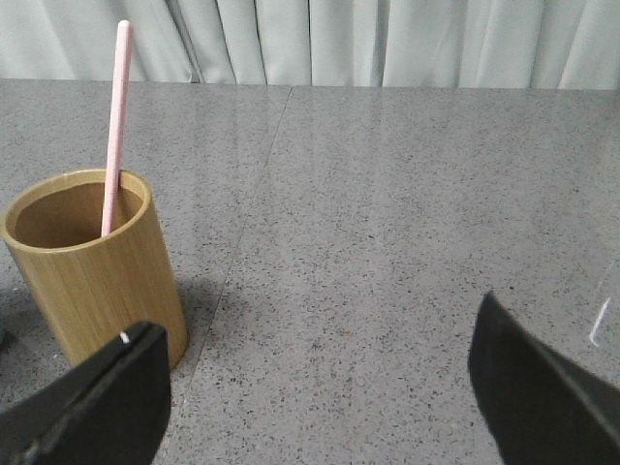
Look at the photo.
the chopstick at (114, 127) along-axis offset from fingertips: 19.3 centimetres
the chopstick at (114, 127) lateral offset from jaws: Left by 12.1 centimetres
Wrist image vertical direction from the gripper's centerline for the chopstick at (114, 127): Up
